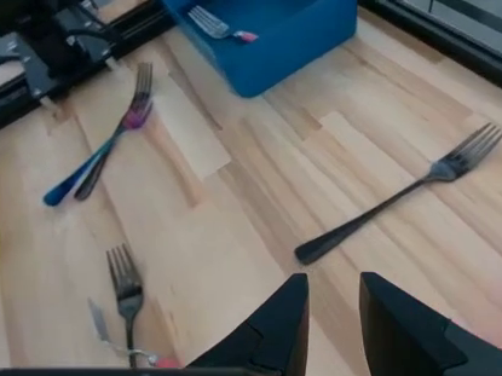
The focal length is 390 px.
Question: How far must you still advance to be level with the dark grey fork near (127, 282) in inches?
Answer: 8.7

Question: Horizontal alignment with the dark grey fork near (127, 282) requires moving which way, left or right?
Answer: left

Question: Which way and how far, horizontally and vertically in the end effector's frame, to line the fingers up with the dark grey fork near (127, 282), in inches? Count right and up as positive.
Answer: [-6.8, -4.9]

